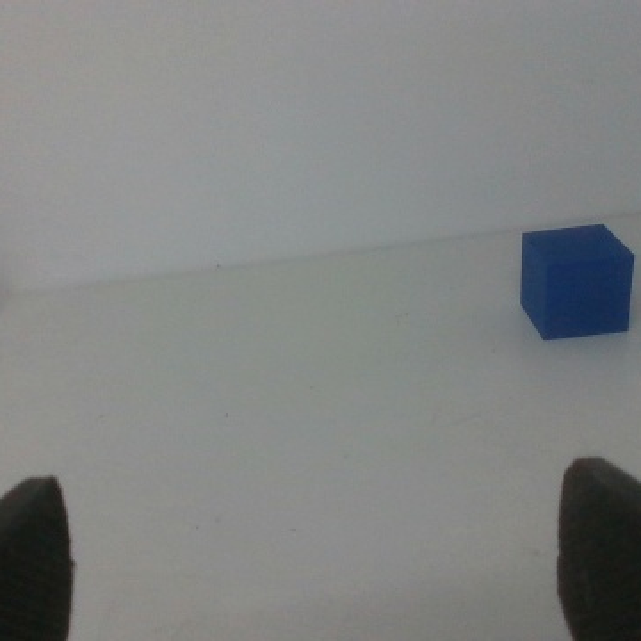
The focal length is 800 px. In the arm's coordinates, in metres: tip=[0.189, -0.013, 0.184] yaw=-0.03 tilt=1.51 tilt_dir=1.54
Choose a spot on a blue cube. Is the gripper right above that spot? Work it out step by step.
Blue cube: at (576, 282)
Spot straight below the gripper: below the picture
Gap right in the picture ≈ 0.150 m
Gap up in the picture ≈ 0.342 m
Picture right, in the arm's axes = (cos(yaw), sin(yaw)) = (cos(-0.03), sin(-0.03)) = (1.000, -0.030)
Picture up, in the arm's axes = (-sin(yaw), cos(yaw)) = (0.030, 1.000)
Move = gap right · picture right + gap up · picture up = 0.150 · (1.000, -0.030) + 0.342 · (0.030, 1.000) = (0.160, 0.338) m
New position = tip + move = (0.189, -0.013) + (0.160, 0.338) = (0.349, 0.325) m
Length of the move = √(0.160² + 0.338²) = 0.374 m
Lined up (within 0.02 m)? 0.374 ≥ 0.02, so no
